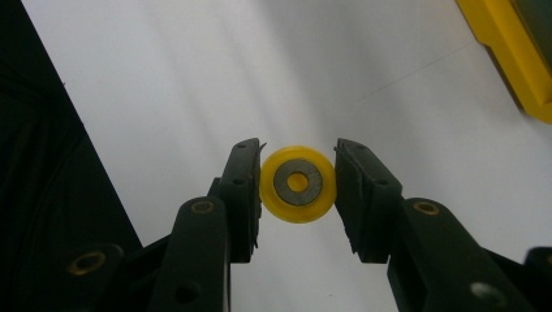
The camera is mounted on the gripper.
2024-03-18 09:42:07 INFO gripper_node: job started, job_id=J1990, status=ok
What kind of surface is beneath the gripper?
A plain, pale, flat surface

I'd like the distance from the camera to the small yellow wheel at pixel [277, 198].
approx. 88 millimeters

What's the small yellow wheel at pixel [277, 198]'s width?
approx. 23 millimeters

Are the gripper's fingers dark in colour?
Yes, they are dark.

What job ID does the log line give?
The job ID in the log line is J1990.

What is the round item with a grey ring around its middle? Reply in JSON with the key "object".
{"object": "small yellow disc, like a wheel"}

